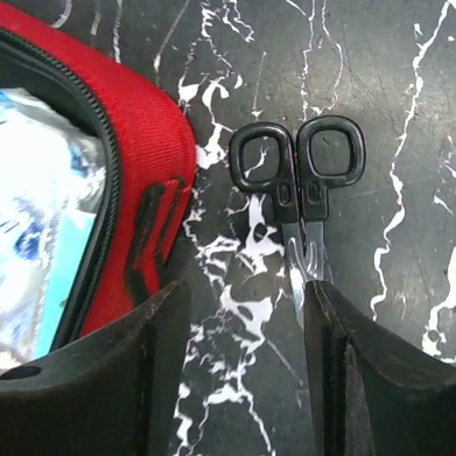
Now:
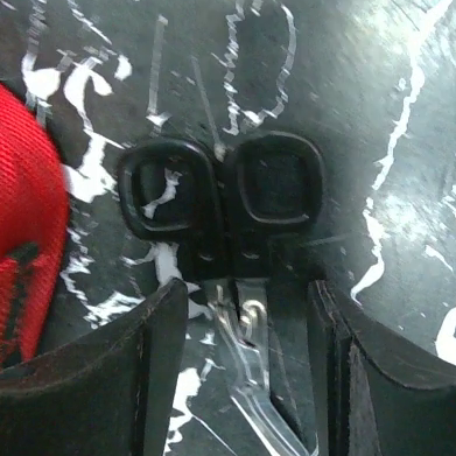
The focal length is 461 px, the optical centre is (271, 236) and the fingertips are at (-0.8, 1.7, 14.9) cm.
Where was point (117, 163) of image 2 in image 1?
[228, 142]
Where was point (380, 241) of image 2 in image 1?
[401, 193]
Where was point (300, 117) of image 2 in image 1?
[346, 109]
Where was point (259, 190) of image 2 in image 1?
[320, 156]
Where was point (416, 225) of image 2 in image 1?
[426, 181]
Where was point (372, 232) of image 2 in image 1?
[396, 186]
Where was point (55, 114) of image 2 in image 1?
[192, 111]
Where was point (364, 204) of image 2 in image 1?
[390, 167]
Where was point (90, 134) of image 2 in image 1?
[214, 124]
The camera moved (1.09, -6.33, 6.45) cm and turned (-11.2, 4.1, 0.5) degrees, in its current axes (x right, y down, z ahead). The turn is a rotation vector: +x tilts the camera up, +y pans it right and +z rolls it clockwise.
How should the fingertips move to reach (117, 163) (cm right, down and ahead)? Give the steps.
In image 1: (228, 142)
Lens distortion: small
Without the rotation = (228, 142) rotated by (11.2, -4.1, -0.5) degrees = (189, 42)
Disparity in y = 42 − 163 = -121 px
Pixels from centre = 42 − 236 = -194 px
Depth = (focal length × move down − pixels from centre × move ahead) / disparity = (461 × (-6.33) − (-194) × 6.45) / (-121) = (-2918.13 − (-1251.3)) / (-121) = -1666.83 / (-121) = 13.8 cm
Right of the camera = (x − centre x) × depth / focal length = (117 − 271) × 13.8 / 461 = -4.6 cm
Down from the camera = (y − centre y) × depth / focal length = (163 − 236) × 13.8 / 461 = -2.2 cm
From the fingertips = (right, down, depth) − fingertips = (-4.6, -2.2, 13.8) − (-0.8, 1.7, 14.9) = (-3.8, -3.9, -1.1) cm
Between the fingers? no
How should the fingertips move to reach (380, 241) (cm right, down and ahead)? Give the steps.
In image 1: (401, 193)
Lens distortion: small
Without the rotation = (401, 193) rotated by (11.2, -4.1, -0.5) degrees = (369, 100)
Disparity in y = 100 − 241 = -141 px
Pixels from centre = 100 − 236 = -136 px
Depth = (focal length × move down − pixels from centre × move ahead) / disparity = (461 × (-6.33) − (-136) × 6.45) / (-141) = (-2918.13 − (-877.2)) / (-141) = -2040.93 / (-141) = 14.5 cm
Right of the camera = (x − centre x) × depth / focal length = (380 − 271) × 14.5 / 461 = 3.4 cm
Down from the camera = (y − centre y) × depth / focal length = (241 − 236) × 14.5 / 461 = 0.2 cm
From the fingertips = (right, down, depth) − fingertips = (3.4, 0.2, 14.5) − (-0.8, 1.7, 14.9) = (4.2, -1.5, -0.4) cm
Between the fingers? maybe
